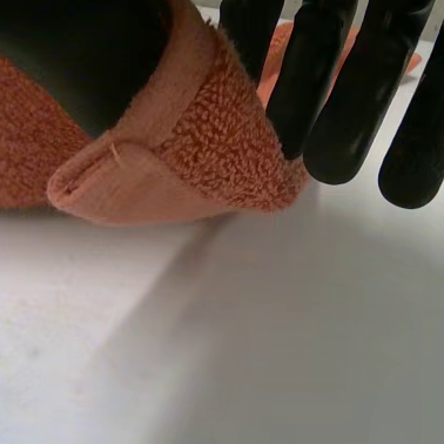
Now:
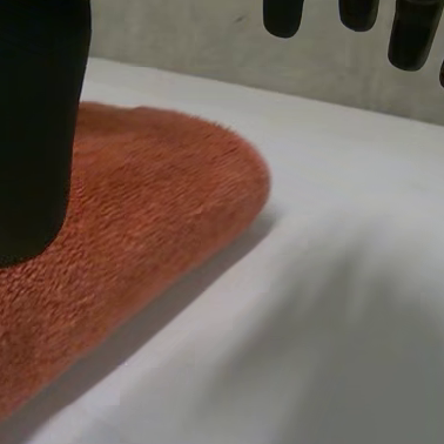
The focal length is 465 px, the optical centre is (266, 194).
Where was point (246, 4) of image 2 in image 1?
out of view
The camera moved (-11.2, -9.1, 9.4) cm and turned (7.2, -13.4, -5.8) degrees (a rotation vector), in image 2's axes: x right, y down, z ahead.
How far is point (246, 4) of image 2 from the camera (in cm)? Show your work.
Same point in image 1: out of view, so can't triangulate
Estimated depth ≈ 66.9 cm
